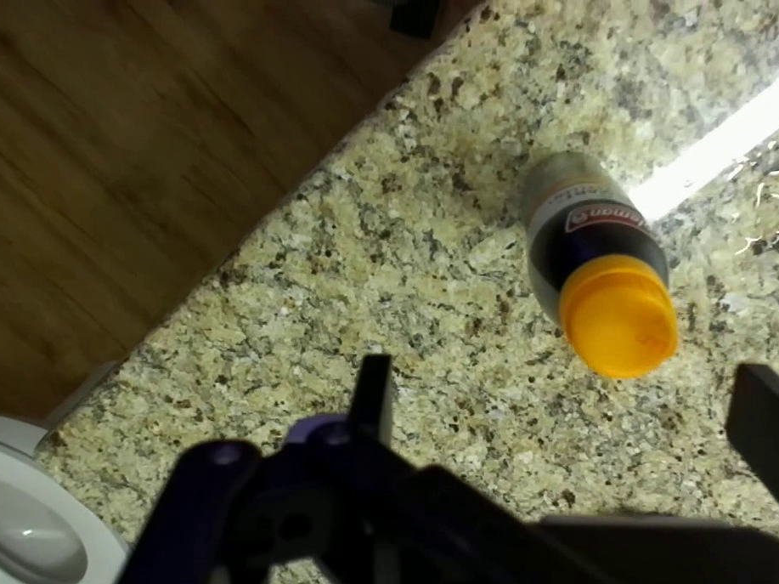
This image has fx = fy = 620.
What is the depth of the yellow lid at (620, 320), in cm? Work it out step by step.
Actual size ≈ 4.2 cm
Opposite edges: (590, 260), (646, 372)
Size in the image = √((646 − 590)² + (372 − 260)²) = 125 px
Depth = focal length × actual size / size in the image = 620 × 4.2 / 125 = 20.8 cm
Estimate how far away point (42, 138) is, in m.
1.269
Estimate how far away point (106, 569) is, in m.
1.083
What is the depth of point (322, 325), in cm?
41.1
